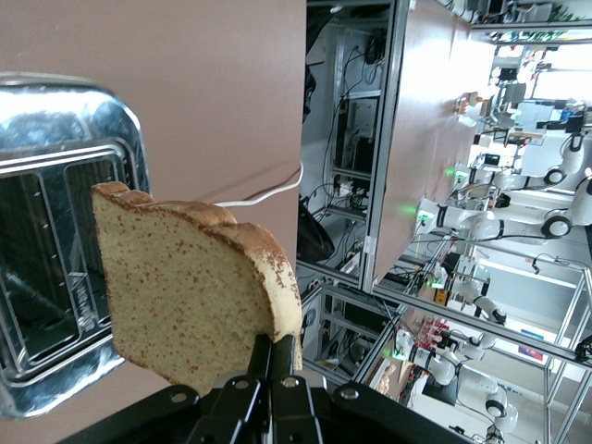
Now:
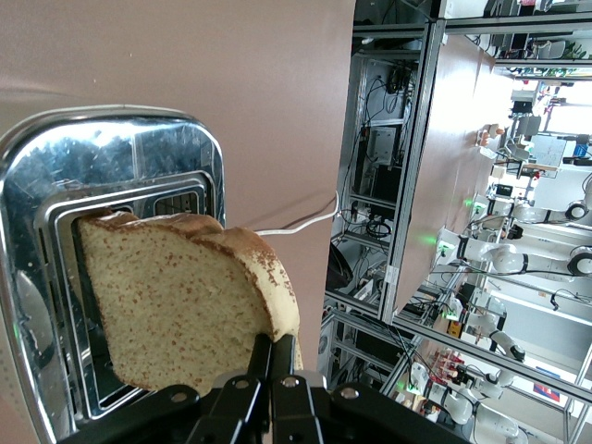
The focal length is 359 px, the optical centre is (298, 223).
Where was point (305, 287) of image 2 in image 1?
hidden
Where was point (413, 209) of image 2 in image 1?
[387, 179]
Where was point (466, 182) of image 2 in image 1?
[446, 152]
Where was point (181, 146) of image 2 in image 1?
[88, 114]
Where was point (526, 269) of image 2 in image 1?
[502, 234]
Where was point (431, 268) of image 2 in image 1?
[412, 238]
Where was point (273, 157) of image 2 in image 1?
[227, 129]
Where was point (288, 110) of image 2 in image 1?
[239, 81]
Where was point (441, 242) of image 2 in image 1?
[421, 212]
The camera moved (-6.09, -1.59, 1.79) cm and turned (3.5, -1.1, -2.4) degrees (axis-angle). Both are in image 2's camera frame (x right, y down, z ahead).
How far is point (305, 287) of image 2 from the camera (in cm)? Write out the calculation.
Same point in image 1: hidden, so can't triangulate
Depth by eye: about 81.7 cm
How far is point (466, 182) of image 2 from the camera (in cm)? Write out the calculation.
Same point in image 1: (446, 152)
Lens distortion: small
Without the rotation = (446, 152) rotated by (-3.5, 1.1, 2.4) degrees = (455, 180)
Parallax in x = 455 - 466 = -11 px
Pixels from centre = 455 - 298 = 157 px
Depth = (focal length * move right - pixels from centre * move ahead) / parallax = (359 * (-6.09) - 157 * 1.79) / (-11) = (-2186.31 - 281.03) / (-11) = -2467.34 / (-11) = 224.3 cm
